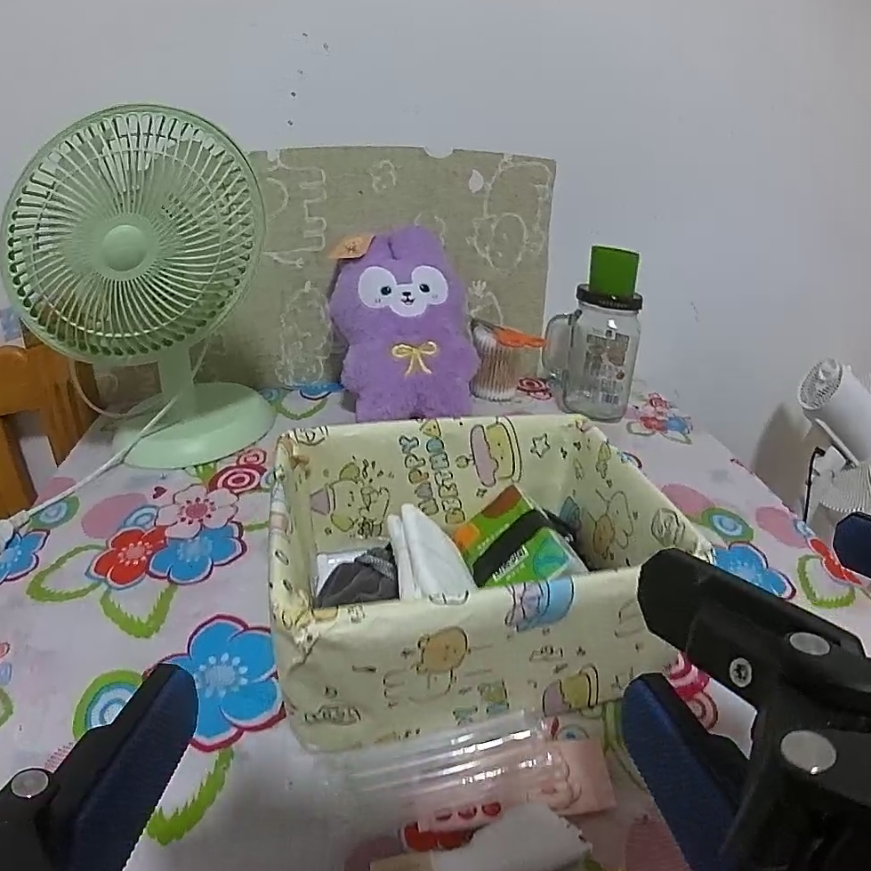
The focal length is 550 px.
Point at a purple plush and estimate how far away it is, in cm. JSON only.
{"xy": [409, 332], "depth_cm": 50.6}
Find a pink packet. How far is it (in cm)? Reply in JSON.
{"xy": [507, 786], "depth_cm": 22.4}
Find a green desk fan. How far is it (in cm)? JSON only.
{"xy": [133, 252], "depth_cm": 32.4}
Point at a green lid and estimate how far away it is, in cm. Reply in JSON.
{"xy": [615, 272], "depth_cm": 48.5}
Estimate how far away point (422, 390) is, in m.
0.519
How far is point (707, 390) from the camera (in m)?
0.722
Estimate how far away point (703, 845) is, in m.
0.064
